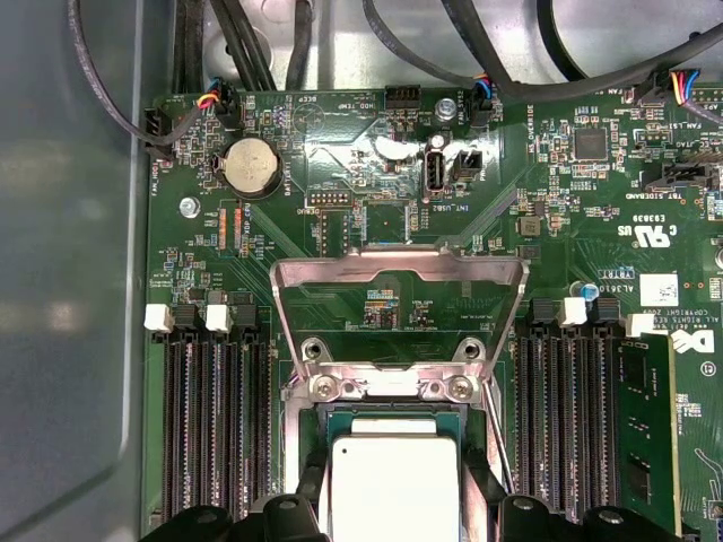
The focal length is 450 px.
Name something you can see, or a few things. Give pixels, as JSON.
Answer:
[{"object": "cpu cover", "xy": [401, 269]}]

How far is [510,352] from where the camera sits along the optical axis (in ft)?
0.515

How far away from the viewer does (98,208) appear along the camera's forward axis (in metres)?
0.142

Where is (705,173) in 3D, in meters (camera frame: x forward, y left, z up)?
(0.148, -0.115, 0.035)

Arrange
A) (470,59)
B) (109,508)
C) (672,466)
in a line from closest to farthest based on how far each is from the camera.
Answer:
(672,466)
(109,508)
(470,59)

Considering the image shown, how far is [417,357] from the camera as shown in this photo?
0.522 feet

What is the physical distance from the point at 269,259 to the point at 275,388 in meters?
0.047

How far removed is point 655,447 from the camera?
129 mm

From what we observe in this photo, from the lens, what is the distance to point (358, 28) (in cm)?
18.2

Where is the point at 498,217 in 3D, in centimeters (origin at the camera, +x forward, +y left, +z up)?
(16.1, -5.0, 2.2)

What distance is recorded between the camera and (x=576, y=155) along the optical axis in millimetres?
160

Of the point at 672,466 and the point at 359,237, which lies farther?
the point at 359,237

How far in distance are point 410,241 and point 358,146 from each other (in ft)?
0.131

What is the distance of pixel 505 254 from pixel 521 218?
14 mm

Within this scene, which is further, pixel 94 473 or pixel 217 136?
pixel 217 136

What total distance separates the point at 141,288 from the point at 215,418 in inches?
2.14

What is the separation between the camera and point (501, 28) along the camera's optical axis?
0.178 meters

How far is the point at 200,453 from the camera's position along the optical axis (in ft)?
0.521
